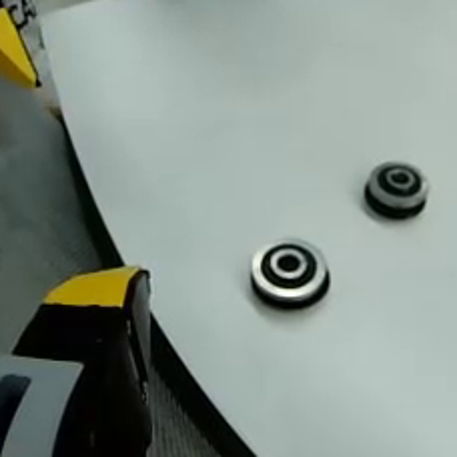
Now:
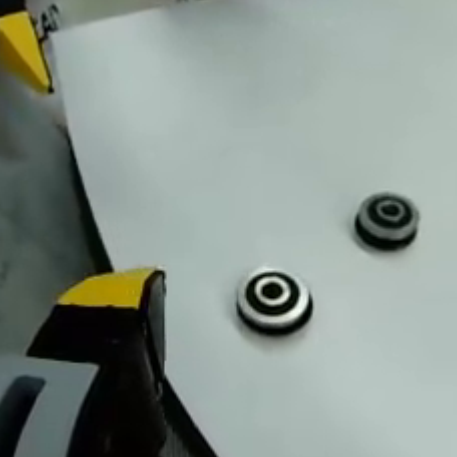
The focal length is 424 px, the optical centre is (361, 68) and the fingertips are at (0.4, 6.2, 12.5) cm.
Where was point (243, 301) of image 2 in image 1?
[258, 275]
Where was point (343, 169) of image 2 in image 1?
[346, 140]
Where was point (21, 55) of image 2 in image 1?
[2, 51]
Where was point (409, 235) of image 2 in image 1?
[420, 203]
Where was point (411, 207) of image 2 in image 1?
[420, 175]
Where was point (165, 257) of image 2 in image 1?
[169, 236]
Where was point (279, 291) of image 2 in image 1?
[295, 264]
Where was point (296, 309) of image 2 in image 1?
[312, 282]
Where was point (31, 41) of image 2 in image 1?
[11, 36]
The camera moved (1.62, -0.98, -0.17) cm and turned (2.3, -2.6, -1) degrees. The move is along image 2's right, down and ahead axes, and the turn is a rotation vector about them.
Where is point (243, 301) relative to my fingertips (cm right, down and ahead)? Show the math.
In image 1: (258, 275)
Lens distortion: too large to triangulate
Estimated depth ~ 20.1 cm
Right of the camera ~ -6.5 cm
Down from the camera ~ 12.8 cm
From the fingertips = (right, down, depth) - fingertips = (-6.5, 12.8, 20.1) - (0.4, 6.2, 12.5) = (-6.9, 6.6, 7.6) cm
Between the fingers? no
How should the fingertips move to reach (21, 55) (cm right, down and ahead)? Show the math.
In image 1: (2, 51)
Lens distortion: too large to triangulate
Estimated depth ~ 17.0 cm
Right of the camera ~ -17.9 cm
Down from the camera ~ -0.7 cm
From the fingertips = (right, down, depth) - fingertips = (-17.9, -0.7, 17.0) - (0.4, 6.2, 12.5) = (-18.3, -6.9, 4.5) cm
Between the fingers? no
